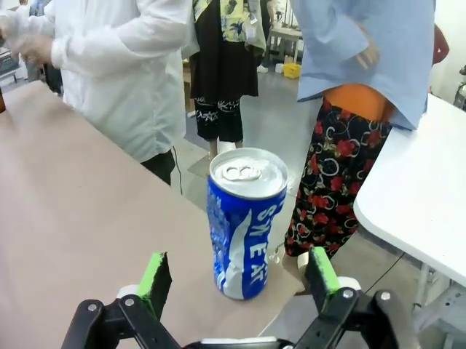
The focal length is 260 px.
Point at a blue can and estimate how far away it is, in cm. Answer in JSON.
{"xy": [247, 219], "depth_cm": 16.3}
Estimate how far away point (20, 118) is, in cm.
53.3
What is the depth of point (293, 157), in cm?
204.5
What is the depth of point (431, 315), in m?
0.385
